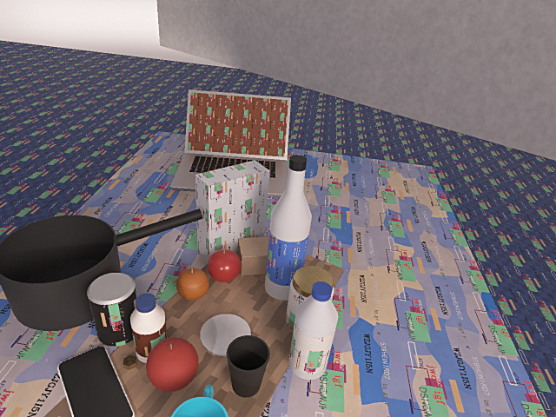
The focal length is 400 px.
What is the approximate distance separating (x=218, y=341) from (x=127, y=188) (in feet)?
1.976

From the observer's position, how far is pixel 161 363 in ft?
1.931

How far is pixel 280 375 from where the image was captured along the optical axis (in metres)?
0.664

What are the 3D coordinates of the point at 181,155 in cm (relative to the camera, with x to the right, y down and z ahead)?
(-32.4, -17.9, 132.5)

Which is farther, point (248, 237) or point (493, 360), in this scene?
point (248, 237)

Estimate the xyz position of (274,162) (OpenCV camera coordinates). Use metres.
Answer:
(-0.013, -0.154, 1.310)

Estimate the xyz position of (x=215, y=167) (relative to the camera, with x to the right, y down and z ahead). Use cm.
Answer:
(-19.5, -13.0, 124.7)

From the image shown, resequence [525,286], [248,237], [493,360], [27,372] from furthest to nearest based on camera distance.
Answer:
[525,286], [248,237], [493,360], [27,372]

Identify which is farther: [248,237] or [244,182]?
[248,237]

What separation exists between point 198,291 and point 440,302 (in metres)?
0.507

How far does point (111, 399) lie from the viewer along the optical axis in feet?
1.961

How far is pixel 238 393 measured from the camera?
2.048 ft

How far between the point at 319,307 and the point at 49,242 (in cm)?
57.4

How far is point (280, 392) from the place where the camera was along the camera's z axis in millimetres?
640

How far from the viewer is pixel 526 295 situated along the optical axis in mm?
1858

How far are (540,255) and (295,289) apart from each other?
2.003m

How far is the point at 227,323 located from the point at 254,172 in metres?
0.307

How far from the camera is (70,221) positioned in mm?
805

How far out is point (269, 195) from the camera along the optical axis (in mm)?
1142

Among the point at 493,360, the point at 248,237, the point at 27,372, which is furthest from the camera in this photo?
the point at 248,237

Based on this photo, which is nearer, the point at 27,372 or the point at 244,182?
the point at 27,372

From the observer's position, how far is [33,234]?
776 millimetres

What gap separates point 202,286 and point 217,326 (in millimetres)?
81
